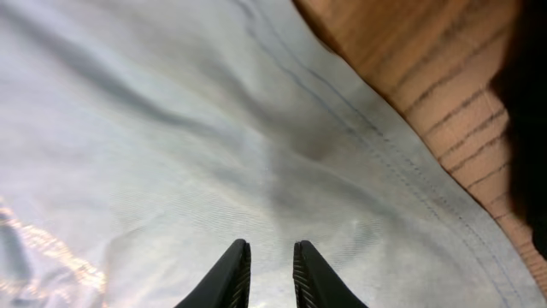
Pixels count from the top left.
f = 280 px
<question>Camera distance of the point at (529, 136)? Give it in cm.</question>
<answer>9.7 cm</answer>
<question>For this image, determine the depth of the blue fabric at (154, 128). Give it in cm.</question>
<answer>13.0 cm</answer>
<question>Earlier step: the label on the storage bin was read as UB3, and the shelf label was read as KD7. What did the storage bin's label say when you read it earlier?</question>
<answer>The storage bin's label said UB3.</answer>
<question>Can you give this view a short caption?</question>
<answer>Black gripper fingertips hover over a pale, wrinkled cloth spread on a wooden surface.</answer>
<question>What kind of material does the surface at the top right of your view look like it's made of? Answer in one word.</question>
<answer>Wood</answer>
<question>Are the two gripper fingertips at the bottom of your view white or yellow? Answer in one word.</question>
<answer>Black</answer>
